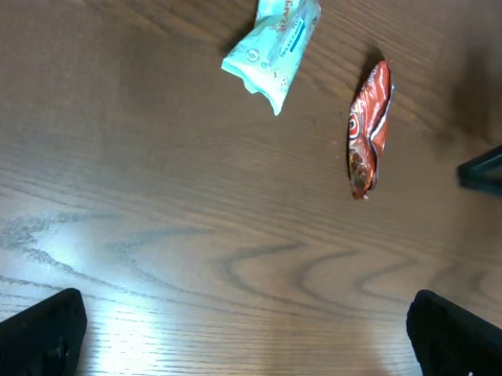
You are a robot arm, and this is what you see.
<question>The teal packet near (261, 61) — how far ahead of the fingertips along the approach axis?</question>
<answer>Roughly 28.5 centimeters.</answer>
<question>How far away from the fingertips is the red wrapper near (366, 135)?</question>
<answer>Roughly 36.6 centimeters.</answer>
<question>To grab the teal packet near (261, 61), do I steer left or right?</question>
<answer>Right.</answer>
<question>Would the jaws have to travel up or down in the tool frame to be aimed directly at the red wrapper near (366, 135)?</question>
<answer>Down.</answer>
